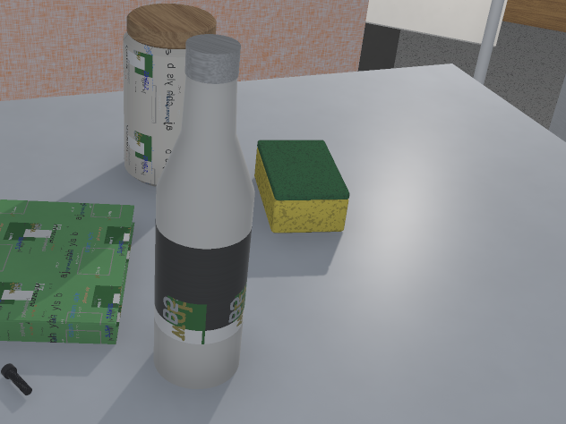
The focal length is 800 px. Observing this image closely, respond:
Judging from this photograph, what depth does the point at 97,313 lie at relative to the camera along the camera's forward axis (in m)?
0.562

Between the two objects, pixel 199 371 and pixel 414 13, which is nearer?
pixel 199 371

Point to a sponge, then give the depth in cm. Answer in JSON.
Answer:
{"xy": [300, 186], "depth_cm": 69.5}

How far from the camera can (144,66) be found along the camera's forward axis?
0.682 meters

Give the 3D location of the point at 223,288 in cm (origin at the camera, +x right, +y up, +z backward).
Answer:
(-3.7, -4.7, -49.6)

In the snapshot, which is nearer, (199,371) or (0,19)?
(199,371)

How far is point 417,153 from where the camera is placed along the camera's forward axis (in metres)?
0.857

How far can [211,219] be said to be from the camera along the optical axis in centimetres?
46.4

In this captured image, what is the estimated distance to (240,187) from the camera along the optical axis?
470 mm

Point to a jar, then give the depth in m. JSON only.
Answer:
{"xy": [156, 82], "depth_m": 0.686}

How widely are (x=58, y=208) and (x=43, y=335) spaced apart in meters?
0.145

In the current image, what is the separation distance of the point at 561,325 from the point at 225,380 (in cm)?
27.2

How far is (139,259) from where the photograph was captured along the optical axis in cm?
65.1

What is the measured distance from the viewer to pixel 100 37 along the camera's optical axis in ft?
3.757

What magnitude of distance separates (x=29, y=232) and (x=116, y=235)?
2.74 inches

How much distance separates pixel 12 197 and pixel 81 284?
0.169m

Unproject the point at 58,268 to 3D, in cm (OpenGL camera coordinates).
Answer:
(-16.9, -4.3, -60.0)

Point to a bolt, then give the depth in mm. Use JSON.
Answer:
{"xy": [15, 378], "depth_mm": 517}

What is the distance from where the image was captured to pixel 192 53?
16.89 inches

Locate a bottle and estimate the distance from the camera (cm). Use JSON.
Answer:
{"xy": [203, 226], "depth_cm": 46.6}
